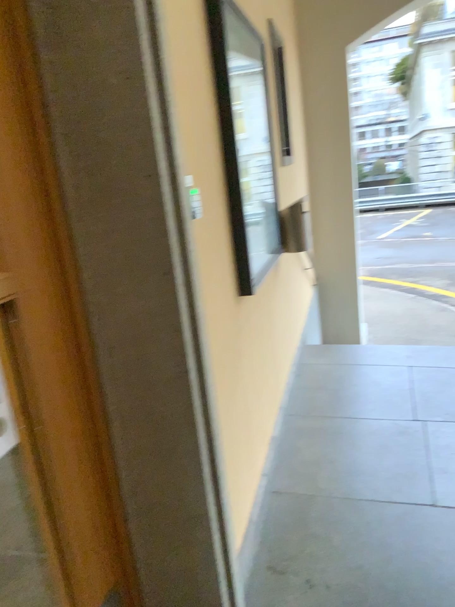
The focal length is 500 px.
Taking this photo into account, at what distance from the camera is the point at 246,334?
200cm

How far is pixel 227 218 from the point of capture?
181 cm

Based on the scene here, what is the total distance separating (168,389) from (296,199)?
1933mm

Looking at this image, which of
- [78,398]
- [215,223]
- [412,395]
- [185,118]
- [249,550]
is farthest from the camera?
[412,395]

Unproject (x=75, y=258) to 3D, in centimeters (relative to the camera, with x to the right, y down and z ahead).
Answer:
(-36, -9, 122)

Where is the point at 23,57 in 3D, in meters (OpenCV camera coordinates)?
(-0.43, -0.51, 1.07)

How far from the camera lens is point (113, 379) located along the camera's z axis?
4.32ft

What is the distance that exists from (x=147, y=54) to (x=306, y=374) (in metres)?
2.54

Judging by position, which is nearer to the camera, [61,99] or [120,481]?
[61,99]

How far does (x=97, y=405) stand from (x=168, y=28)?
0.93 m

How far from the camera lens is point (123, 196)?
1189 mm

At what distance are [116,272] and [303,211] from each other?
1978mm

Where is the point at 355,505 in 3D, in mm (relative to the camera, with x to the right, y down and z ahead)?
(521, 840, 2039)

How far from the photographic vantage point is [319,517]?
199cm

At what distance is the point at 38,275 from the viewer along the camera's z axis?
110 centimetres

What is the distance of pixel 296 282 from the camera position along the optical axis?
329 cm

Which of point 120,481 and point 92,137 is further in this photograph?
point 120,481

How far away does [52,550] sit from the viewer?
1.50m

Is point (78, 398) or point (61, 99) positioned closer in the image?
point (61, 99)

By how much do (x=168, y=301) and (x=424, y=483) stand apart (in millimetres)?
1525

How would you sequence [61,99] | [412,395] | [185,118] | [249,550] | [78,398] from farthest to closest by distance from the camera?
[412,395] > [249,550] > [185,118] > [78,398] > [61,99]

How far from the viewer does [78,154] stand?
3.82 ft

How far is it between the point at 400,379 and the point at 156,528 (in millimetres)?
2120
